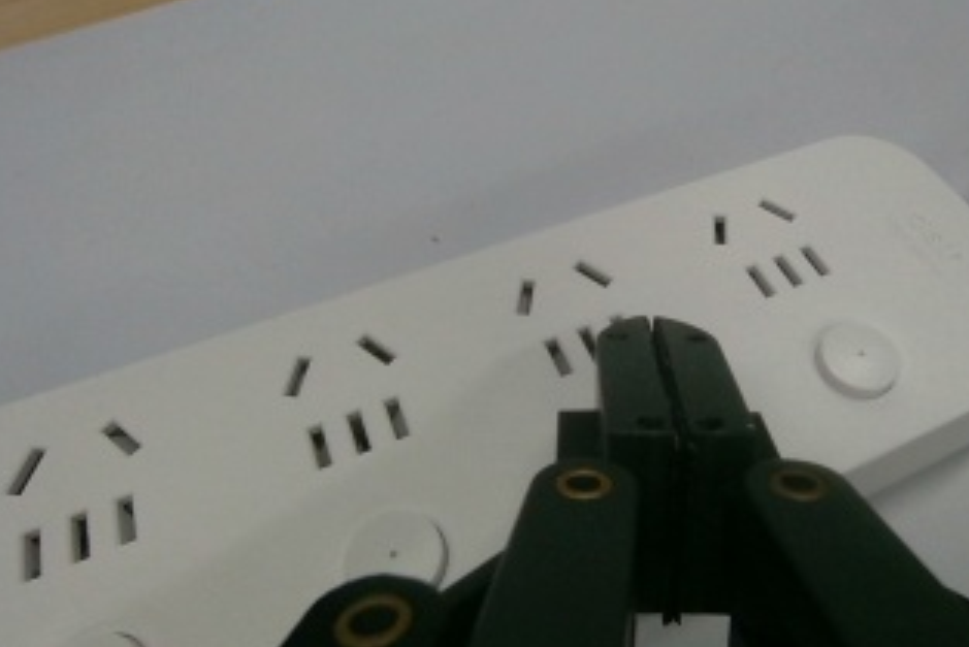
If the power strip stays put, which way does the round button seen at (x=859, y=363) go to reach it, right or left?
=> left
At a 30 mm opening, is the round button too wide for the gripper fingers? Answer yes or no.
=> No
